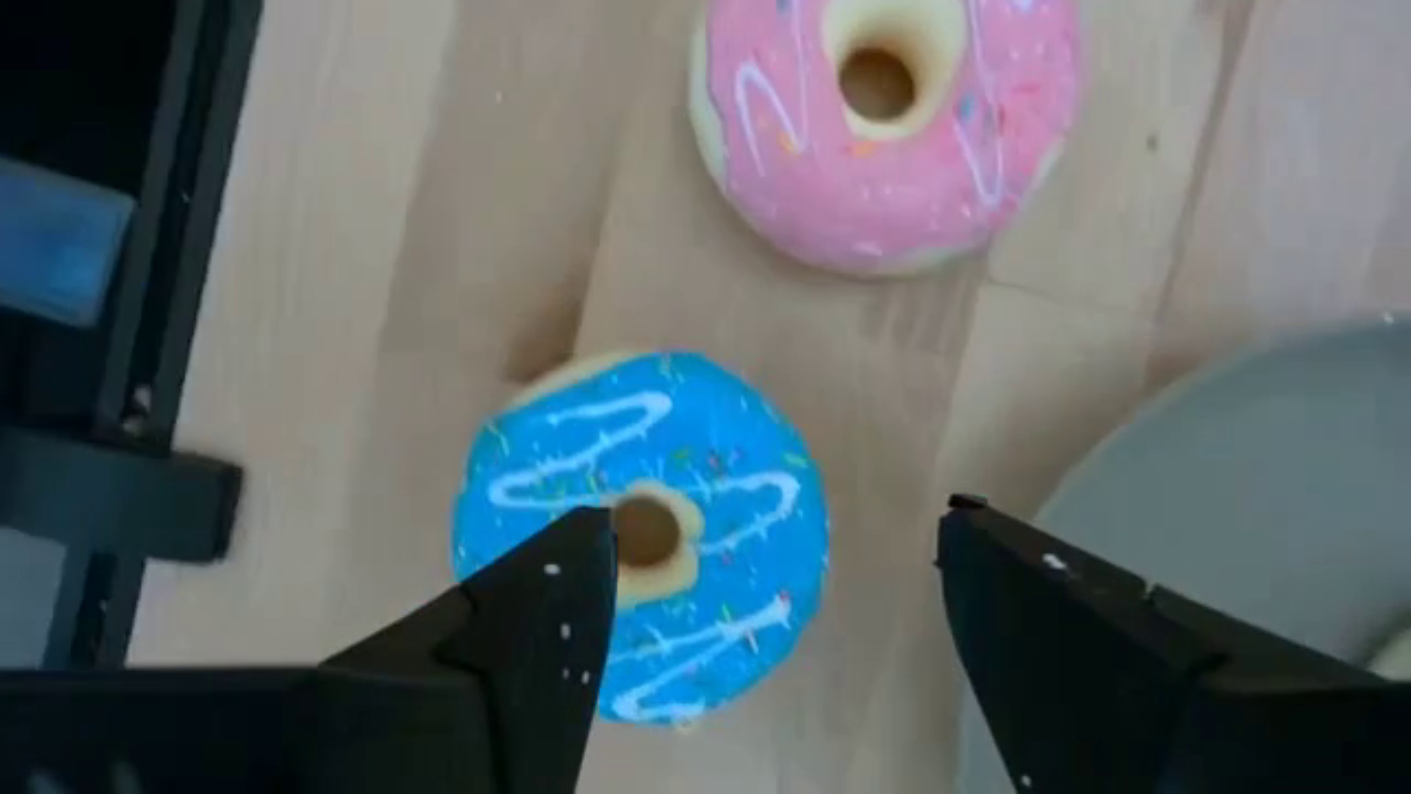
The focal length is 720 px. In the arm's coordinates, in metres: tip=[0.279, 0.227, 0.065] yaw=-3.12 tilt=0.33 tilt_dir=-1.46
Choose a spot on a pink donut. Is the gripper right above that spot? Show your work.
Pink donut: pixel (874, 197)
Going straight down, the gripper lands at: (766, 484)
Gap right in the image ≈ 0.021 m
Gap up in the image ≈ 0.059 m
Image right, in the arm's axes = (cos(yaw), sin(yaw)) = (cos(-3.12), sin(-3.12)) = (-1.000, -0.022)
Image up, in the arm's axes = (-sin(yaw), cos(yaw)) = (0.022, -1.000)
Move = gap right × image right + gap up × image up = 0.021 × (-1.000, -0.022) + 0.059 × (0.022, -1.000) = (-0.020, -0.059) m
New position = tip + move = (0.279, 0.227) + (-0.020, -0.059) = (0.259, 0.168) m
Length of the move = √((-0.020)² + (-0.059)²) = 0.062 m
Lined up (within 0.02 m)? 0.062 ≥ 0.02, so no
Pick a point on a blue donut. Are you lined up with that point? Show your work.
Blue donut: pixel (664, 420)
Going straight down, the gripper lands at: (766, 484)
Gap right in the image ≈ -0.022 m
Gap up in the image ≈ 0.013 m
Image right, in the arm's axes = (cos(yaw), sin(yaw)) = (cos(-3.12), sin(-3.12)) = (-1.000, -0.022)
Image up, in the arm's axes = (-sin(yaw), cos(yaw)) = (0.022, -1.000)
Move = gap right × image right + gap up × image up = -0.022 × (-1.000, -0.022) + 0.013 × (0.022, -1.000) = (0.022, -0.013) m
New position = tip + move = (0.279, 0.227) + (0.022, -0.013) = (0.301, 0.214) m
Length of the move = √(0.022² + (-0.013)²) = 0.026 m
Lined up (within 0.02 m)? 0.026 ≥ 0.02, so no
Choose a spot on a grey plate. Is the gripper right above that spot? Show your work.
Grey plate: pixel (1237, 497)
Going straight down, the gripper lands at: (766, 484)
Gap right in the image ≈ 0.117 m
Gap up in the image ≈ -0.008 m
Image right, in the arm's axes = (cos(yaw), sin(yaw)) = (cos(-3.12), sin(-3.12)) = (-1.000, -0.022)
Image up, in the arm's axes = (-sin(yaw), cos(yaw)) = (0.022, -1.000)
Move = gap right × image right + gap up × image up = 0.117 × (-1.000, -0.022) + (-0.008) × (0.022, -1.000) = (-0.117, 0.005) m
New position = tip + move = (0.279, 0.227) + (-0.117, 0.005) = (0.162, 0.232) m
Length of the move = √((-0.117)² + 0.005²) = 0.117 m
Lined up (within 0.02 m)? 0.117 ≥ 0.02, so no
